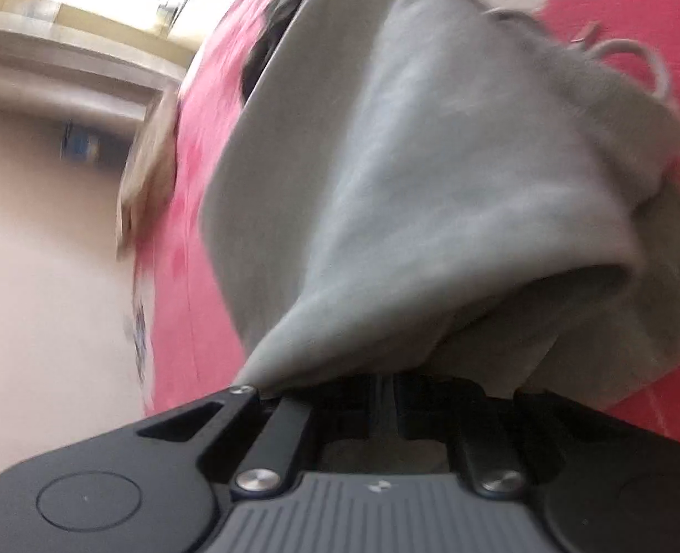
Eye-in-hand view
**Which is closest to the camera between the point at (463, 359) and the point at (94, 242)?**
Looks like the point at (463, 359).

**Which is closest to the camera between the point at (279, 433) and the point at (76, 539)?**
Looks like the point at (76, 539).

**Which is closest to the camera between the point at (290, 81) and the point at (618, 102)?**
Looks like the point at (618, 102).

**What's the camera depth reading for the point at (502, 218)?**
8.0 centimetres, roughly.

